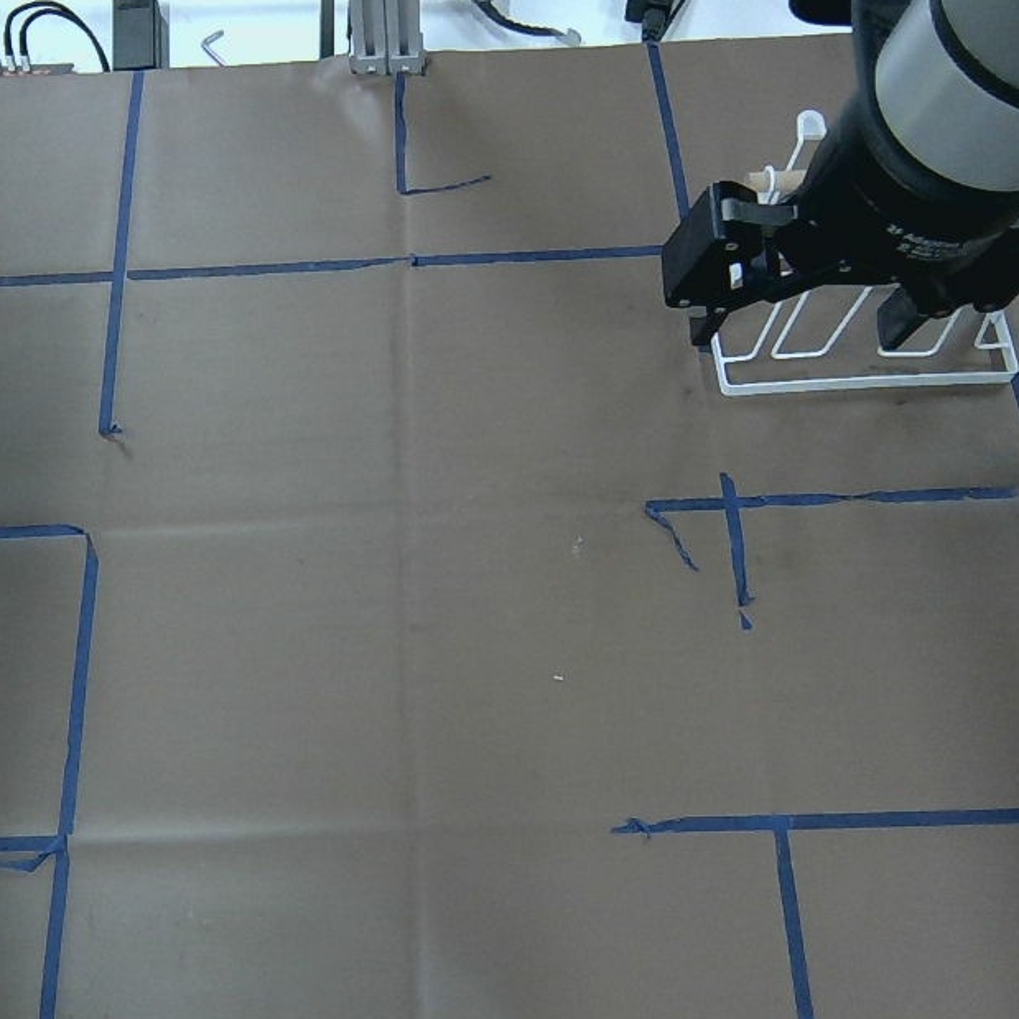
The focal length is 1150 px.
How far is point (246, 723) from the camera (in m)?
0.825
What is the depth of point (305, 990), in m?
0.749
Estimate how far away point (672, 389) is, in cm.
91.5
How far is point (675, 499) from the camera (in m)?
0.875
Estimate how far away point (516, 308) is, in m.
0.953
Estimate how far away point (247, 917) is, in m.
0.769
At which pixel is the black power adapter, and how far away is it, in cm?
(140, 22), 121.6 cm
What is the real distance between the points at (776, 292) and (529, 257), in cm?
51.2
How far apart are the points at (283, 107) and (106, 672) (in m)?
0.553
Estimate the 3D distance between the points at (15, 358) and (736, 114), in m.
0.668
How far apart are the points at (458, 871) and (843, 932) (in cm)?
25.0
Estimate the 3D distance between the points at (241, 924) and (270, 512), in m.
0.305
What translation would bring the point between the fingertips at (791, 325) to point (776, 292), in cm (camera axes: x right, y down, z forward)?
-3.0, -0.2, -6.7
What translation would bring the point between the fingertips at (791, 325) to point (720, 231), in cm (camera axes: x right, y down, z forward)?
-6.4, -1.9, -10.0
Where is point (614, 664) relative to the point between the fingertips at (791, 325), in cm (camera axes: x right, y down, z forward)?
-3.0, 19.5, 27.1
